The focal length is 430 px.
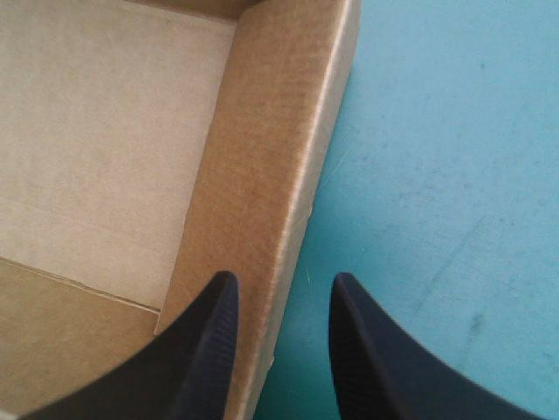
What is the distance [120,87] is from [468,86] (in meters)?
0.211

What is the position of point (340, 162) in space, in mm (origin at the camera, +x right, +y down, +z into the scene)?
(37, -16, 257)

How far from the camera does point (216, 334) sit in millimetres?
90

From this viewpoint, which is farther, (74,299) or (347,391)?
(74,299)

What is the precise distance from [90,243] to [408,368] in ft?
0.790

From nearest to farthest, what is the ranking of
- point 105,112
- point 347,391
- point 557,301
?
point 347,391 → point 557,301 → point 105,112

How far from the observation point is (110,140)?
27.4 centimetres

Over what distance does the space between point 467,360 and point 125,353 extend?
0.182m

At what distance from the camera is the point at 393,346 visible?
8.2cm

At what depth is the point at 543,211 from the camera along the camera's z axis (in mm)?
241

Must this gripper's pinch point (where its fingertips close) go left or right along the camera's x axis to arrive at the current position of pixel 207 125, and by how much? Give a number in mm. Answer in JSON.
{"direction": "left", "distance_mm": 45}

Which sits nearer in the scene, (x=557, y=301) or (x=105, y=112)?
(x=557, y=301)

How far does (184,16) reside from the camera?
26.9cm

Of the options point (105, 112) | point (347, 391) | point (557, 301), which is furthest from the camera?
point (105, 112)

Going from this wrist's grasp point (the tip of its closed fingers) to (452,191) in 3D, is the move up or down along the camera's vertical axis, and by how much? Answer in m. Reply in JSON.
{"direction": "up", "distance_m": 0.031}

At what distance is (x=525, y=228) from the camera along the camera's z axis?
0.242 m

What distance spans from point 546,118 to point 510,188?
0.145 feet

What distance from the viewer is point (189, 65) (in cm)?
26.9

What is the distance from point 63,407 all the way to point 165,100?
0.231 metres

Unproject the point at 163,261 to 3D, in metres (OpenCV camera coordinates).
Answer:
(-0.070, 0.044, 0.264)

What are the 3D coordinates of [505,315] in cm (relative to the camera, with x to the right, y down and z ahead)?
(12.5, 6.9, 24.0)

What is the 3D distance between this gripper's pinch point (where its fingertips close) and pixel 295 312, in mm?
138

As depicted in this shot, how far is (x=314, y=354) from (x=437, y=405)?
199 millimetres

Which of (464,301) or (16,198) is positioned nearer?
(464,301)

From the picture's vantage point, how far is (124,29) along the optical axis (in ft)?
0.901

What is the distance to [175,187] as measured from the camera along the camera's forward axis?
267 mm

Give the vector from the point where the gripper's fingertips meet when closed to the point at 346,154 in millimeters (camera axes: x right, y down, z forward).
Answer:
(39, -53, 134)
